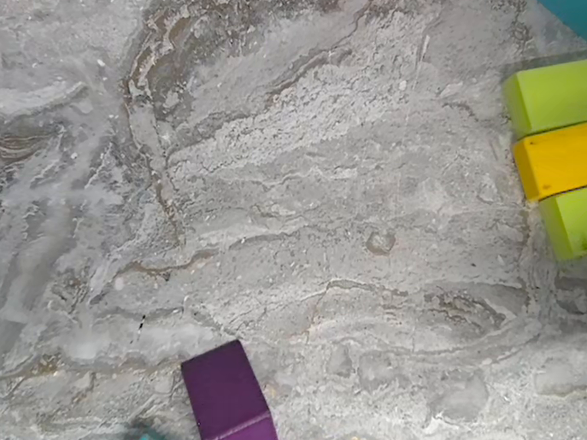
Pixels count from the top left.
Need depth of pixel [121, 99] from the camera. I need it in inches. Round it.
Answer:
11 inches.
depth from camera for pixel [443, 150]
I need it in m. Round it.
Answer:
0.29 meters.
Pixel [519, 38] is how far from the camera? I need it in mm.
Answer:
311 millimeters.
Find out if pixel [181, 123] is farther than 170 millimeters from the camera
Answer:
Yes.
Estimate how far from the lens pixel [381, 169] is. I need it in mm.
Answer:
285 millimeters.
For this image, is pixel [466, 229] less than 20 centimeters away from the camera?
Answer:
No.
